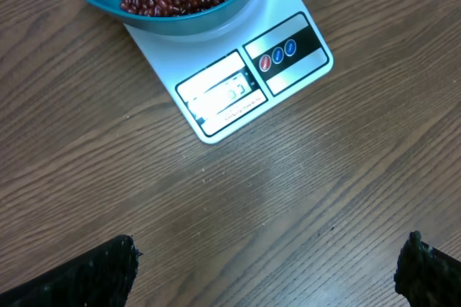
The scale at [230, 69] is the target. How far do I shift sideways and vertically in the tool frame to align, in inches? The alignment correction needed for the scale at [230, 69] in the gripper frame is 1.5 in to the left and 1.2 in up.
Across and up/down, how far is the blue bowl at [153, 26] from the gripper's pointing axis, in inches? The alignment correction needed for the blue bowl at [153, 26] in the end effector's frame is 3.3 in to the left and 2.7 in up.
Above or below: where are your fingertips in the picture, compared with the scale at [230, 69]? In the picture, the fingertips are below the scale at [230, 69].
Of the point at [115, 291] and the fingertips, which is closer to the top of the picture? The fingertips are nearer the top of the picture than the point at [115, 291].
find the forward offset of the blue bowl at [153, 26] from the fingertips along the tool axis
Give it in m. About 0.143 m.
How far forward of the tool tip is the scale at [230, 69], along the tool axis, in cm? Close to 19.5 cm.
